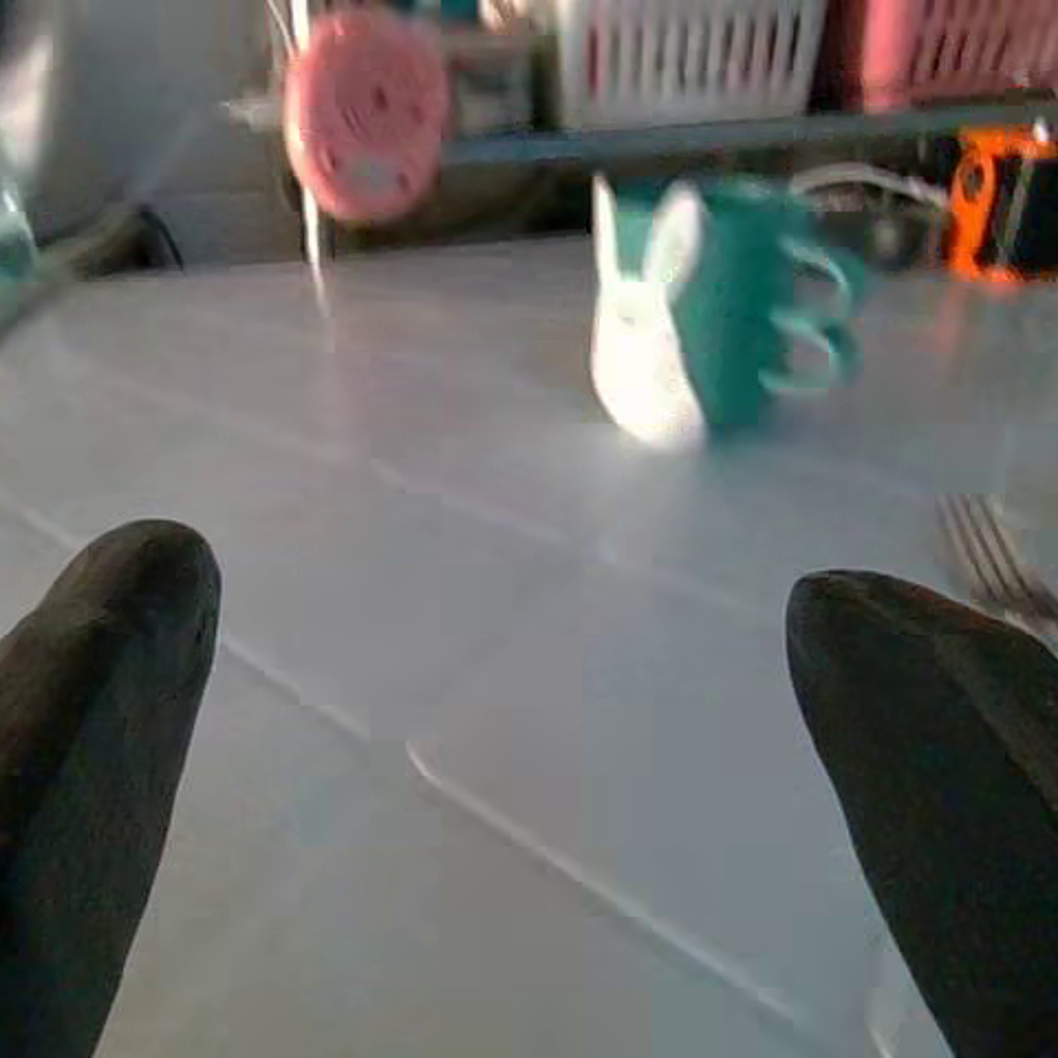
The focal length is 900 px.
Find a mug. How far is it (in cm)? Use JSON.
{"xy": [702, 258], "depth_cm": 32.1}
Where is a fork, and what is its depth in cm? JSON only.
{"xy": [1001, 583], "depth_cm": 27.1}
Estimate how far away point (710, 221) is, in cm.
31.5
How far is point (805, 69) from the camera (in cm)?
75.0
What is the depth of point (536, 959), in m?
0.17
